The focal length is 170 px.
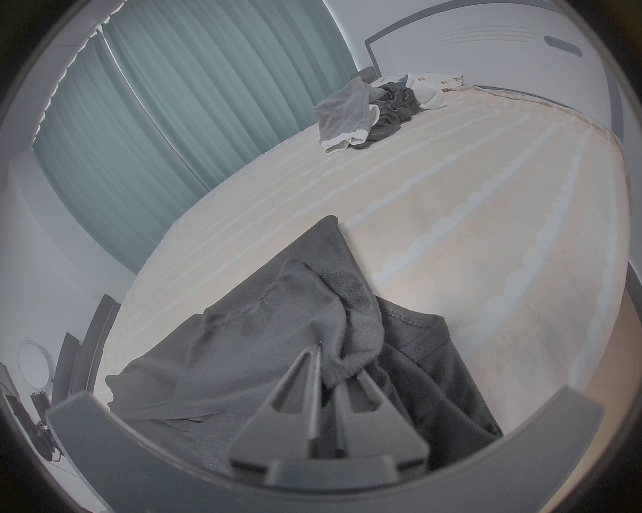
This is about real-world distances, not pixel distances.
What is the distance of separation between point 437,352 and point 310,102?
1729 millimetres

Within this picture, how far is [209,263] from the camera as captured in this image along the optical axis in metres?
0.29

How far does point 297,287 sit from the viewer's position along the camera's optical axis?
0.14 metres

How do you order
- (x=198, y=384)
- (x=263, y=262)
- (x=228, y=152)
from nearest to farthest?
(x=198, y=384) → (x=263, y=262) → (x=228, y=152)

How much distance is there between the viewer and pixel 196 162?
3.863 feet

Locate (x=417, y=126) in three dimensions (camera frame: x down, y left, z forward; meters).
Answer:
(-0.301, -0.222, 0.309)

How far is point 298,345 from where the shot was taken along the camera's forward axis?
0.344 ft

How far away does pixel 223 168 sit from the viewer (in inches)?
50.86

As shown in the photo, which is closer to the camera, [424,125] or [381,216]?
[381,216]

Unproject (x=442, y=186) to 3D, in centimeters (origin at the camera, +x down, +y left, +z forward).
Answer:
(-8.0, -13.8, 16.3)

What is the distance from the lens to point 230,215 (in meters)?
0.41

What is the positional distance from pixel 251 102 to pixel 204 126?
42.3 cm

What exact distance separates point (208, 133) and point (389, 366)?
1728 mm

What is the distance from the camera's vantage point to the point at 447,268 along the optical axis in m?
0.11

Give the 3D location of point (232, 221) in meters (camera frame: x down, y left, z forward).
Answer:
(-0.081, 0.205, 0.370)

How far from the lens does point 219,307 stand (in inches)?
6.70

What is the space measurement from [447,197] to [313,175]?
255mm

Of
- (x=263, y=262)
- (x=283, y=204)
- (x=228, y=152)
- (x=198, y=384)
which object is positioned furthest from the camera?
(x=228, y=152)

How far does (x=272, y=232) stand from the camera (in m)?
0.25

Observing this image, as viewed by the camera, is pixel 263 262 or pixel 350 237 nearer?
pixel 350 237

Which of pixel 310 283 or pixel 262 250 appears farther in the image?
pixel 262 250

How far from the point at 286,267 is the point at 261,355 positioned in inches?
3.03

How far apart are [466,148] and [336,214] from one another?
23.3 centimetres
